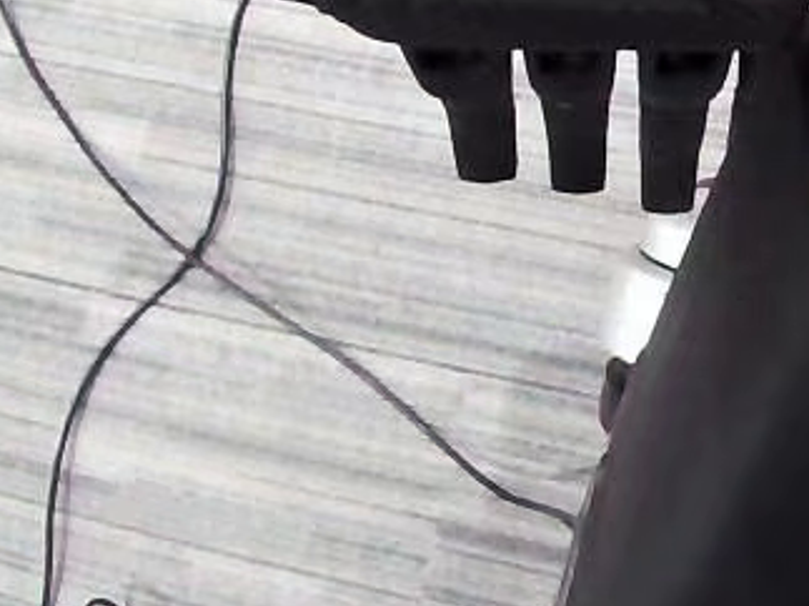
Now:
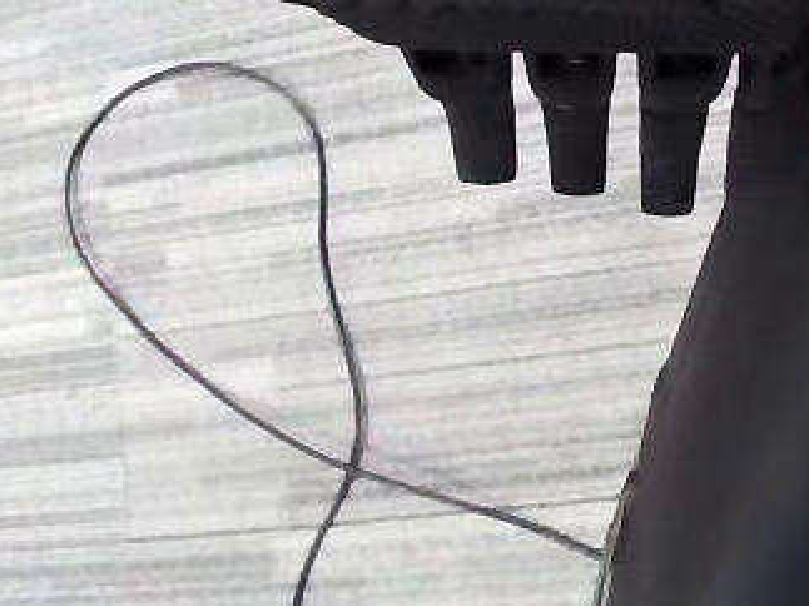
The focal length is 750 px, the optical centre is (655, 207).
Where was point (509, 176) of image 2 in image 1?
on the gripper
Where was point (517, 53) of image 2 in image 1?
on the gripper
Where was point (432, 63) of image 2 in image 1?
on the gripper
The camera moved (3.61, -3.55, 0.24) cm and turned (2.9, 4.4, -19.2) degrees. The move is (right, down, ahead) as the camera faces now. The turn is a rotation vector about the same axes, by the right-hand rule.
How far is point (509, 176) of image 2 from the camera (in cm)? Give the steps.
Same point in image 1: it moves with the camera, so can't triangulate
Depth by eye: about 8.3 cm
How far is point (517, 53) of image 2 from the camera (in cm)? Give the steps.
Same point in image 1: it moves with the camera, so can't triangulate
Depth by eye: about 8.0 cm
